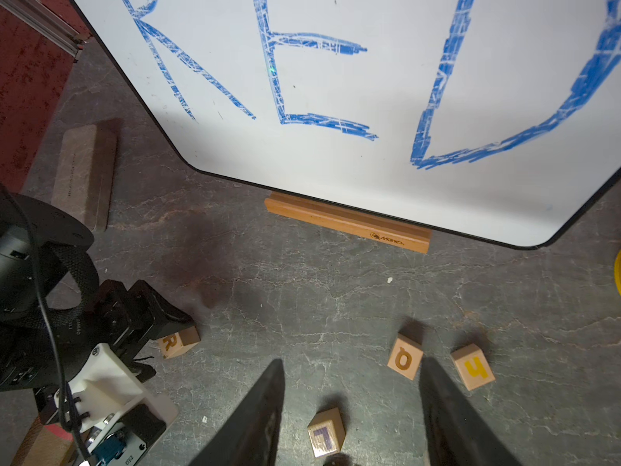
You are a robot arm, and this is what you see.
Which side of the gripper, right or left, faces toward the light-wood letter block at 469,360 in the camera image? Answer: Right.
One statement says the whiteboard at 459,115 is right of the image centre; another says it is left. Which should be accepted, the first or the second? Answer: The first.
With x increasing rightward, is the step dx from the image centre to the light-wood letter block at 469,360 positive? Answer: Yes.
